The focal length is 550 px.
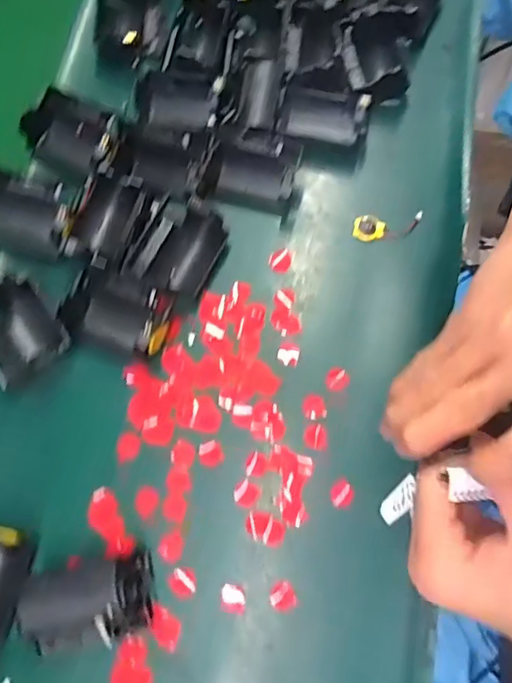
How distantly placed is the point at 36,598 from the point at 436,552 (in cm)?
23.8

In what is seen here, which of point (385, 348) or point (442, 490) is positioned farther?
point (385, 348)

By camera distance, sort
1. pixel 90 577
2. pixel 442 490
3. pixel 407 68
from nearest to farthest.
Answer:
pixel 442 490
pixel 90 577
pixel 407 68

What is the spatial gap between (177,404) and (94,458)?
0.067m

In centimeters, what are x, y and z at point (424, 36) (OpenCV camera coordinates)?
(14.9, -26.7, 44.0)

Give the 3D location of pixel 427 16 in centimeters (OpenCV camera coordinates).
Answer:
(14.9, -28.0, 43.2)

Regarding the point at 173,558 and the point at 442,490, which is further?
the point at 173,558

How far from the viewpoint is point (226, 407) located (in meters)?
0.409

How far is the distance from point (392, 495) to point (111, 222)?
0.938ft

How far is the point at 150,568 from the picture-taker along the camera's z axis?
38.6cm

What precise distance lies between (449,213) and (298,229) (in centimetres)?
12.3

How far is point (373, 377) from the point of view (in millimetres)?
401

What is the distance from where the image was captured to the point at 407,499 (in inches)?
15.01

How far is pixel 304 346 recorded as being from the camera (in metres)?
0.410

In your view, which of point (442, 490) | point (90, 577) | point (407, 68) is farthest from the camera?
point (407, 68)

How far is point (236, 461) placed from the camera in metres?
0.400

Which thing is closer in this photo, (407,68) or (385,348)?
(385,348)

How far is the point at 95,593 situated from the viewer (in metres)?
0.351

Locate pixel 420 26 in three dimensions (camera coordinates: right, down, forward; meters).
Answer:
(0.143, -0.271, 0.434)

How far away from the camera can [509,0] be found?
73.8 cm

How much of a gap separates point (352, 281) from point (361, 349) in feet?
0.176

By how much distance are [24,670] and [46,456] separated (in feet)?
0.416

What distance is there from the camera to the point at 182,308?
422 millimetres
